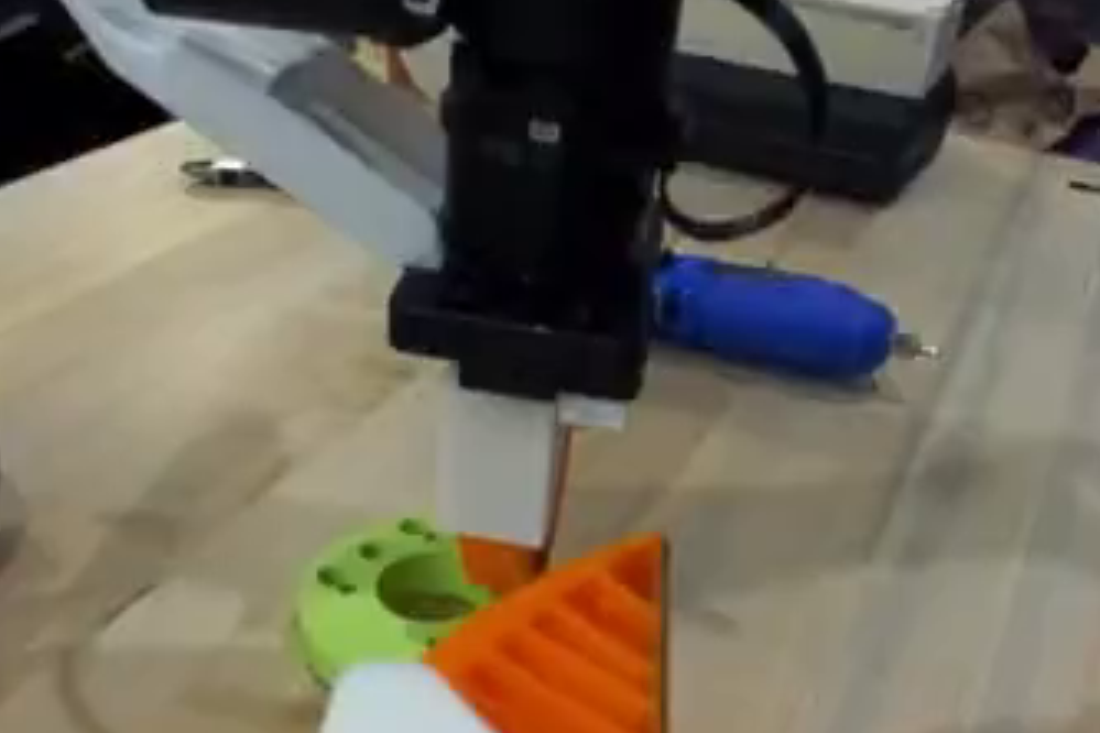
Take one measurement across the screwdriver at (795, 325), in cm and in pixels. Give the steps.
True span ≈ 4.6 cm
Opposite edges: (788, 369), (804, 275)
Apparent span = √((804 − 788)² + (369 − 275)²) = 95 px
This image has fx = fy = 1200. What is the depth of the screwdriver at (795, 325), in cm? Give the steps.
Distance from the camera = focal length × true span ÷ apparent span = 1200 × 4.6 ÷ 95 = 58.1 cm
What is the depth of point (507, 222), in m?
0.297
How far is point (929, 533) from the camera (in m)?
0.497
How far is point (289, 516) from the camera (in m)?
0.466
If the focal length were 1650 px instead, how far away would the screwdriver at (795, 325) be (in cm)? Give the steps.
Distance from the camera = focal length × true span ÷ apparent span = 1650 × 4.6 ÷ 95 = 79.9 cm
